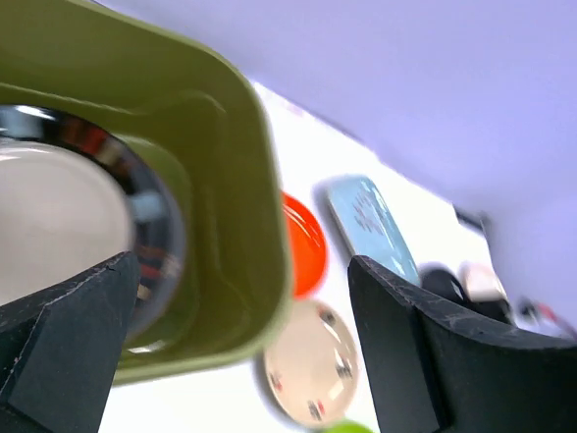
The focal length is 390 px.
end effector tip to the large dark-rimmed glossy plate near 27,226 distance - 23.6 cm
